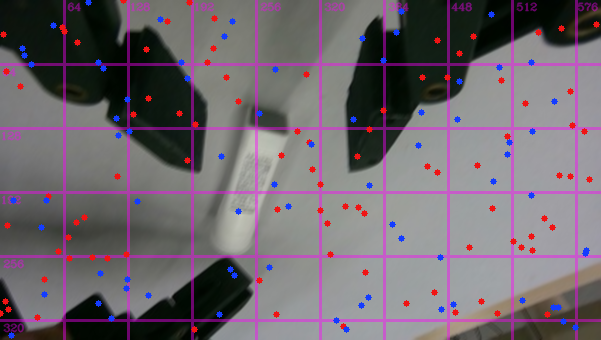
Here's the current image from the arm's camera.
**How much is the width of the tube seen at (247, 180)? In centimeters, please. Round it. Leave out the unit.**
2

